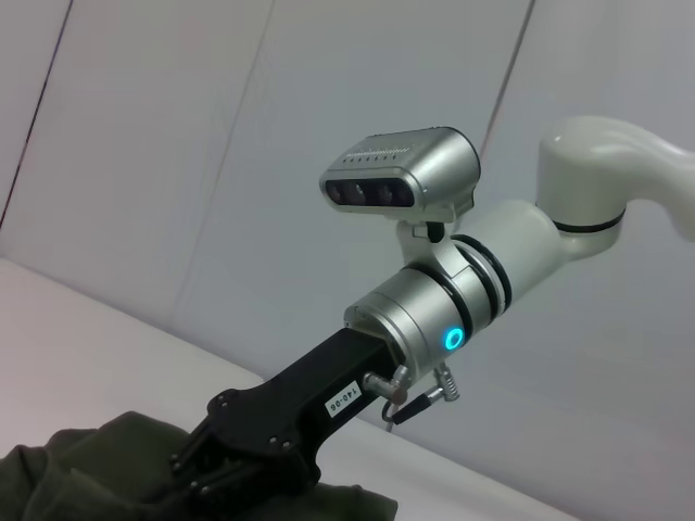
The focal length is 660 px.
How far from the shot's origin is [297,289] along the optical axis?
0.964m

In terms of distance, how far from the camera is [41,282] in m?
1.085

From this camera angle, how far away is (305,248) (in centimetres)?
96.3

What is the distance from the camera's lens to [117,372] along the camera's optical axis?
0.739 metres

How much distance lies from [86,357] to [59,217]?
1.529ft

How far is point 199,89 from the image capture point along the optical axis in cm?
105.4

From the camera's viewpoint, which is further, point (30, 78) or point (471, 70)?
point (30, 78)

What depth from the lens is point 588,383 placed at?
80.0cm

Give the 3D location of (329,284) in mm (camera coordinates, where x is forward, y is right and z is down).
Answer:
(944, -16, 28)

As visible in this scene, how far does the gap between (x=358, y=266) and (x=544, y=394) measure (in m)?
0.296

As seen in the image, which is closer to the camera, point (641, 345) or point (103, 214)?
point (641, 345)

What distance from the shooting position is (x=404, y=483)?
68.7 centimetres

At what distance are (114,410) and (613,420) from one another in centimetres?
55.8

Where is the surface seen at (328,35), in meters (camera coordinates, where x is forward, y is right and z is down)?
(0.975, -0.018, -0.338)

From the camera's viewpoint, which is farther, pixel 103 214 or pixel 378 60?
pixel 103 214

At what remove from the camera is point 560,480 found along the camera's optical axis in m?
0.801

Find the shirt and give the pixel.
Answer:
[76, 478]

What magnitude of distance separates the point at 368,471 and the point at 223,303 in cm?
41.7
